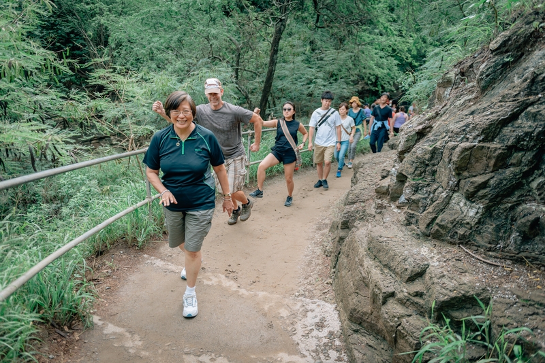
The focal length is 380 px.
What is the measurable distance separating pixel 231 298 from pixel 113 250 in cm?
161

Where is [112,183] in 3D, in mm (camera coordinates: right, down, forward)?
(-2913, 31, 6914)

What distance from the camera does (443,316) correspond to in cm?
259

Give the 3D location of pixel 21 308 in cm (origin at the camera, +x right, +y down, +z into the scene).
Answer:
(-171, 86, 258)

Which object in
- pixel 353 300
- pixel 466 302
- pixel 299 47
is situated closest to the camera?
pixel 466 302

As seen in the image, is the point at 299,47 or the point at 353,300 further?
the point at 299,47

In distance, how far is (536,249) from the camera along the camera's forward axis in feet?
8.77

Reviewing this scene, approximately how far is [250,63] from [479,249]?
10677 millimetres

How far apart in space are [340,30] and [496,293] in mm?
12058

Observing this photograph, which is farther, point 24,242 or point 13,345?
point 24,242

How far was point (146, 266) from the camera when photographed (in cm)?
428

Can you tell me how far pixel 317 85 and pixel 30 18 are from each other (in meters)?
9.04

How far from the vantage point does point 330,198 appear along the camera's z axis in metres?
7.46

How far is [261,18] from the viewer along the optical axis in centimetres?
1167

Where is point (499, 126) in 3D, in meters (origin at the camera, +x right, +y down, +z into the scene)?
(1.75, -0.43, 2.92)

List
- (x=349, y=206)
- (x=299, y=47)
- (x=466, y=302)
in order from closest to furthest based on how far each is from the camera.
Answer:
(x=466, y=302), (x=349, y=206), (x=299, y=47)

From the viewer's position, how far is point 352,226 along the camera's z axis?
179 inches

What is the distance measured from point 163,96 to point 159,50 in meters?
3.39

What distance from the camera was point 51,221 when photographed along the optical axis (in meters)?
4.84

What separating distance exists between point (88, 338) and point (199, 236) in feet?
3.81

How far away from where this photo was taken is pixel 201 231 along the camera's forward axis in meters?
3.29

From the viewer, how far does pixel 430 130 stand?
4.11 meters

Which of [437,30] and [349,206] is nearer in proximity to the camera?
[349,206]
